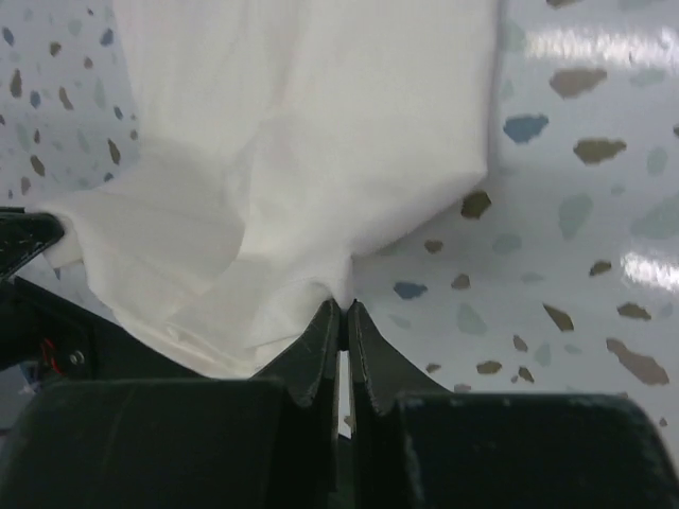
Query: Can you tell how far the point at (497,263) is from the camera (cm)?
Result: roughly 21.2 cm
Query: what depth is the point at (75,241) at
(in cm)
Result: roughly 21.8 cm
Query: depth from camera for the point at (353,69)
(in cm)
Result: roughly 21.2 cm
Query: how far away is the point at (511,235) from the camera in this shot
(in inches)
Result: roughly 8.1 in
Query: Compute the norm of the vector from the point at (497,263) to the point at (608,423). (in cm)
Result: roughly 18.9 cm
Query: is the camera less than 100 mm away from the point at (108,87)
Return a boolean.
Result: false
